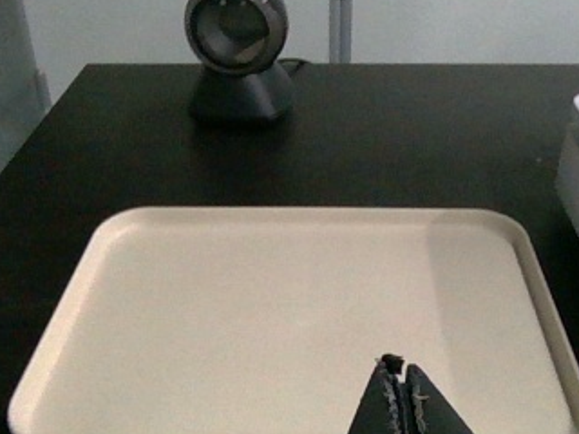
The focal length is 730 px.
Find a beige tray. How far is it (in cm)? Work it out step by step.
Pixel: (214, 333)
Opposite edges: (45, 331), (564, 337)
Span in pixels = √((564 - 45)² + (337 - 331)²) = 519 px
True span ≈ 29.9 cm
Depth = focal length · true span / span in pixels = 730 · 29.9 / 519 = 42.1 cm
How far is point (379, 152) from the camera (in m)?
0.629
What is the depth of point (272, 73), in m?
0.672
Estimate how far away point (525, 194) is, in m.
0.567
